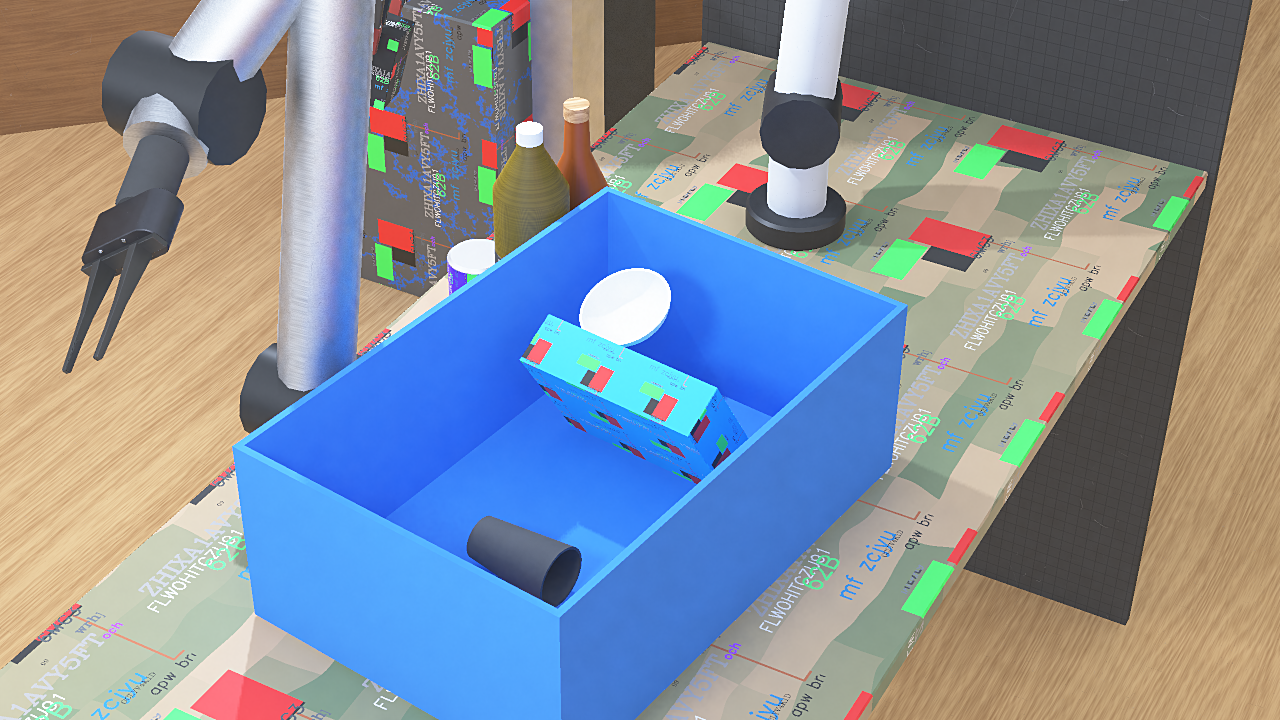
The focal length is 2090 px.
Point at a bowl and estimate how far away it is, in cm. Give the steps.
Location: (626, 306)
Edge pixels: (611, 340), (642, 268)
Apparent size = sqrt((642 - 611)^2 + (340 - 268)^2) = 78 px
True size ≈ 8.7 cm
Distance = focal length * true size / apparent size = 2090 * 8.7 / 78 = 233.1 cm
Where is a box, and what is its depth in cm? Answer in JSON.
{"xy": [633, 400], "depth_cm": 219.2}
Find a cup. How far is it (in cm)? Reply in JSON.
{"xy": [526, 559], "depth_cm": 212.4}
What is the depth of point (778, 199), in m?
2.70
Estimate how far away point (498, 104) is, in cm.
375.7
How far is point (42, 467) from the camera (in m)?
3.67
